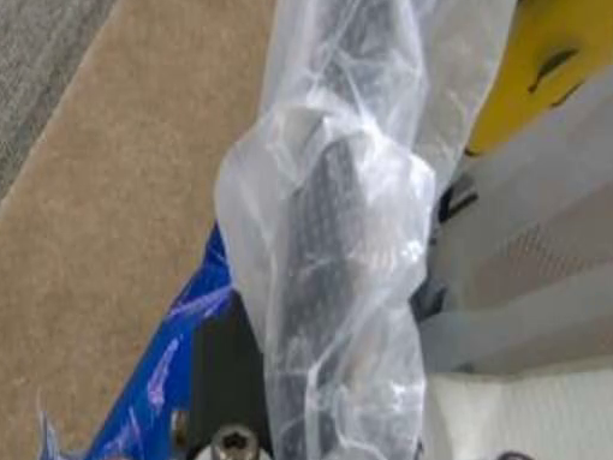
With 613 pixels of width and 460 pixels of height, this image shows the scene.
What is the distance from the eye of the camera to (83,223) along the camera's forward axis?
0.48 meters

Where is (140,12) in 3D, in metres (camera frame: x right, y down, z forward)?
(-0.172, -0.168, 0.603)

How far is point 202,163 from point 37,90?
0.16 metres

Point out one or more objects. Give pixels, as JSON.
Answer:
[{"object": "trash bin", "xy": [346, 221]}]

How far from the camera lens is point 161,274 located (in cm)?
48.4

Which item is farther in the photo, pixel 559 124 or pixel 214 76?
pixel 214 76

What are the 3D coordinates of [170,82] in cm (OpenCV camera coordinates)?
(-13.4, -10.9, 57.5)

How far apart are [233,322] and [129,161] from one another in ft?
1.41

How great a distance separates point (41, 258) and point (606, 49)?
0.40 metres

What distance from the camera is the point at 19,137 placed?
0.50 m

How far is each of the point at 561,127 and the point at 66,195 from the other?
0.40 meters

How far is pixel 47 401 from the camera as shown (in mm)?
407

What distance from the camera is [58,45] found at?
0.56 metres

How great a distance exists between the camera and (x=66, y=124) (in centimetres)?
51.7

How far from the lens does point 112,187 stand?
50.3cm

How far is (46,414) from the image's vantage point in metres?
0.40
